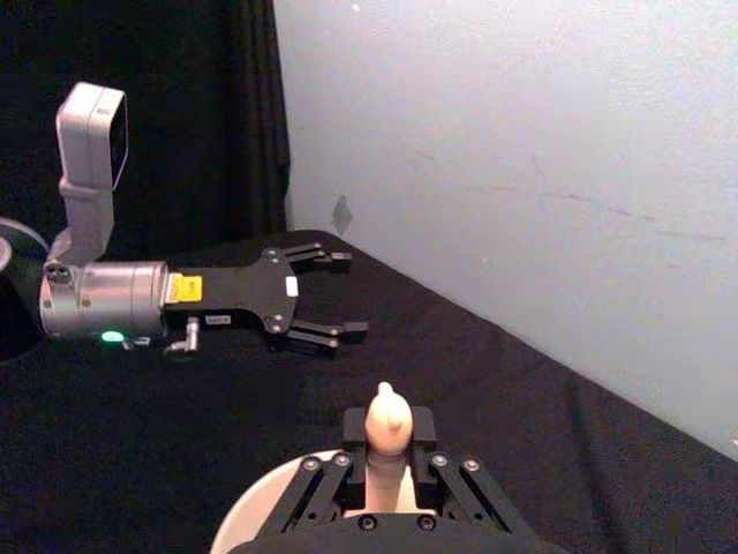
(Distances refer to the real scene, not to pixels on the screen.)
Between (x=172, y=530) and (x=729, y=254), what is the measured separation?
0.457m

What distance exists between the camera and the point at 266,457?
0.371 meters

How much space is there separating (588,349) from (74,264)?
460 millimetres

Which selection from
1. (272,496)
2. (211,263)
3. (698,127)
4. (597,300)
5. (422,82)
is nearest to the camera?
(272,496)

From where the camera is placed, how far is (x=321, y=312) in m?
0.594

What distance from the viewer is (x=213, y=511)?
0.323 m

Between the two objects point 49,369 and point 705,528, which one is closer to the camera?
point 705,528

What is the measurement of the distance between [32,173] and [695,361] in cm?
95.9

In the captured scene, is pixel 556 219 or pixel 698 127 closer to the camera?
pixel 698 127

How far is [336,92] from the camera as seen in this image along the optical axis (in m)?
0.742

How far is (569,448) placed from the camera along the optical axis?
14.96 inches

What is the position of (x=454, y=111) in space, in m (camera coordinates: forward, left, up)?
(0.543, -0.106, 0.199)

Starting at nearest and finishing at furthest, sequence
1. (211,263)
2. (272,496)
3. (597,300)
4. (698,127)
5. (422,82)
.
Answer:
(272,496), (698,127), (597,300), (422,82), (211,263)

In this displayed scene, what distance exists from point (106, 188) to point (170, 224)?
70.1 cm

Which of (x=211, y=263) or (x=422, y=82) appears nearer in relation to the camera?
(x=422, y=82)

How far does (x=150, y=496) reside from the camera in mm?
333

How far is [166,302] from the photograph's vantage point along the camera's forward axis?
32.3 cm

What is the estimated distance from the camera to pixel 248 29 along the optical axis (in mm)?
833

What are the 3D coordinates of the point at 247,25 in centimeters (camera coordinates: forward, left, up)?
(83.0, 22.0, 46.4)

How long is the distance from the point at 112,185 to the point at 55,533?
242 mm

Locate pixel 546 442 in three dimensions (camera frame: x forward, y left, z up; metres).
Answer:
(0.385, -0.153, -0.141)

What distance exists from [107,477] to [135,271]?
165mm

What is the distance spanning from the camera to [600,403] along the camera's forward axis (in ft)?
1.408
